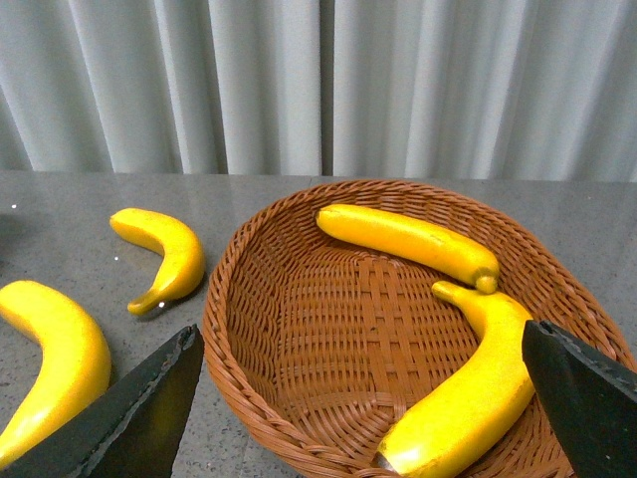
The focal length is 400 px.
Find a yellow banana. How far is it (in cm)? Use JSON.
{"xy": [425, 243], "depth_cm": 36.0}
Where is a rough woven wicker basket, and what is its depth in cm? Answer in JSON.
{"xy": [328, 334], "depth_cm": 30.7}
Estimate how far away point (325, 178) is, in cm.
63.3
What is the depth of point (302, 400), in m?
0.253
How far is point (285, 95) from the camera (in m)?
0.604
